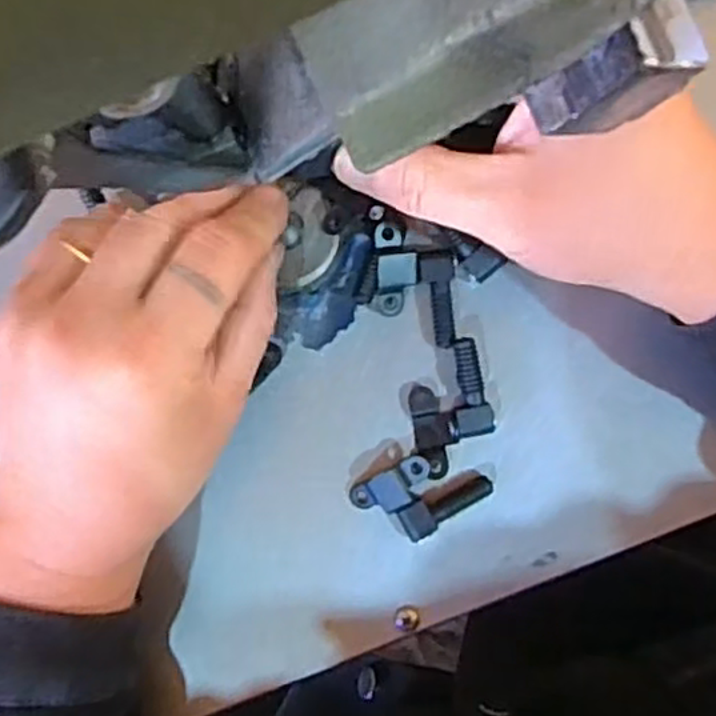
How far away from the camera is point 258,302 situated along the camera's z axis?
27.8 cm

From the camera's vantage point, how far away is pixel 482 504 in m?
0.314

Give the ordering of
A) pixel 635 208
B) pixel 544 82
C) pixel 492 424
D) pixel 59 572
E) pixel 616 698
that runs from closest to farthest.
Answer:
pixel 544 82, pixel 635 208, pixel 59 572, pixel 492 424, pixel 616 698

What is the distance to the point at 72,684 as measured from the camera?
0.257 m

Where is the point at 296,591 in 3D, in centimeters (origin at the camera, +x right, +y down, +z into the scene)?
(-2.3, 8.9, 31.8)

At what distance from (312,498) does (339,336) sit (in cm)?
6.2

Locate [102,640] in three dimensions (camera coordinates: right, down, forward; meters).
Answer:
(-0.081, 0.090, 0.267)

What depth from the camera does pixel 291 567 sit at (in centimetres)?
31.8

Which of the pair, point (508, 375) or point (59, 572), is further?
point (508, 375)

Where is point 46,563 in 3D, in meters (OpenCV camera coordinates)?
(-0.093, 0.062, 0.253)

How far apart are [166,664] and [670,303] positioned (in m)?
0.224

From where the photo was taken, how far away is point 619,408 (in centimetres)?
30.9

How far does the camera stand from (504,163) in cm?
23.3

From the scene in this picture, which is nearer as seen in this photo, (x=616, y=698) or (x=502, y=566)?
(x=502, y=566)

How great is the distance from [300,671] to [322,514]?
60 mm

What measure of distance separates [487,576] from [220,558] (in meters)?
0.101

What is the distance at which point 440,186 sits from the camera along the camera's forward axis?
23.8cm

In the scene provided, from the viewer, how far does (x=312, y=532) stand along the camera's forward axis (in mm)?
319

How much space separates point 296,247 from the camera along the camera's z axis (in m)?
0.306

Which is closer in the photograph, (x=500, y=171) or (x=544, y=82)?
(x=544, y=82)

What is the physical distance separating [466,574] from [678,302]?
133mm

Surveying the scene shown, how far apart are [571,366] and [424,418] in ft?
0.190

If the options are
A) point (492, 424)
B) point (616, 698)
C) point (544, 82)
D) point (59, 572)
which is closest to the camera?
point (544, 82)
